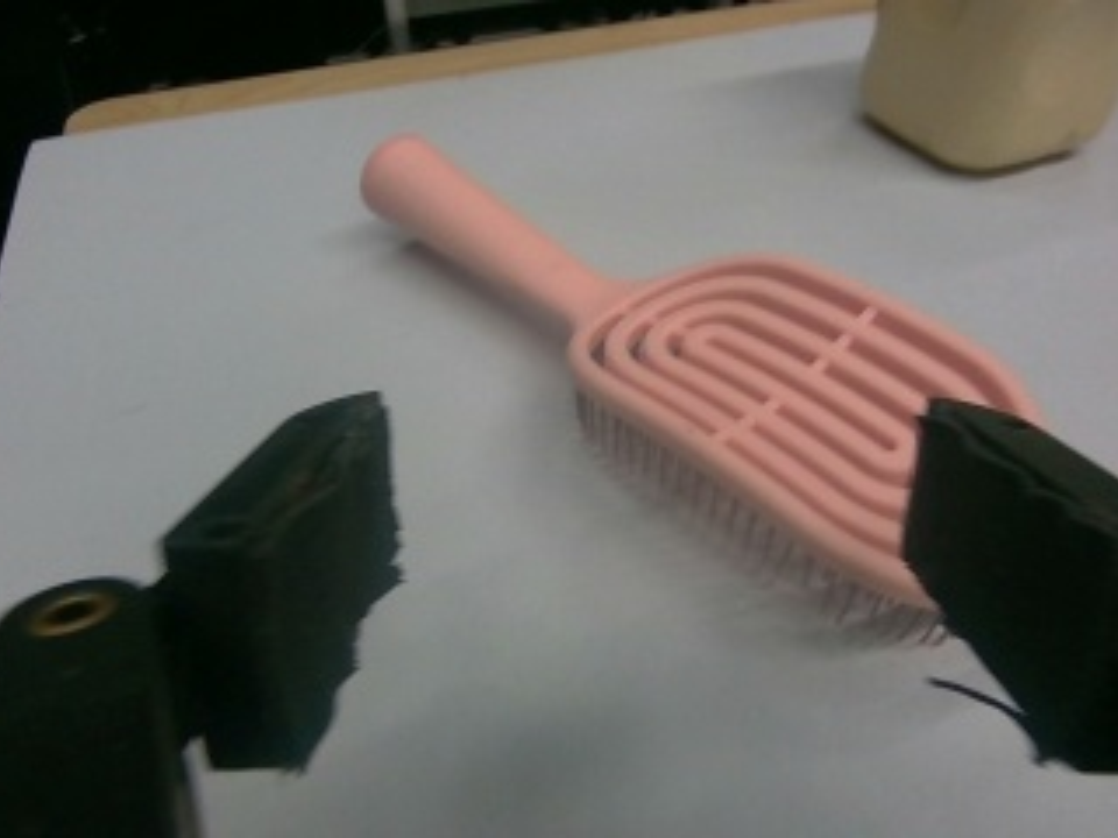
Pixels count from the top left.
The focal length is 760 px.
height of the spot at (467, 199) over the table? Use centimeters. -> 3.0cm
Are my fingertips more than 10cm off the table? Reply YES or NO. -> NO
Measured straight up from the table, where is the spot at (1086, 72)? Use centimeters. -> 4.1cm
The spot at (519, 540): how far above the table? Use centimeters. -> 0.0cm
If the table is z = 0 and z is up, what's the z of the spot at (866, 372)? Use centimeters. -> 3.4cm
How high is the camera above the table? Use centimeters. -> 15.2cm
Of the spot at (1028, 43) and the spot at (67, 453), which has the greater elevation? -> the spot at (1028, 43)
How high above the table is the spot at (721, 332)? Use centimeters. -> 3.1cm
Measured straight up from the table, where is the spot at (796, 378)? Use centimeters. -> 3.2cm
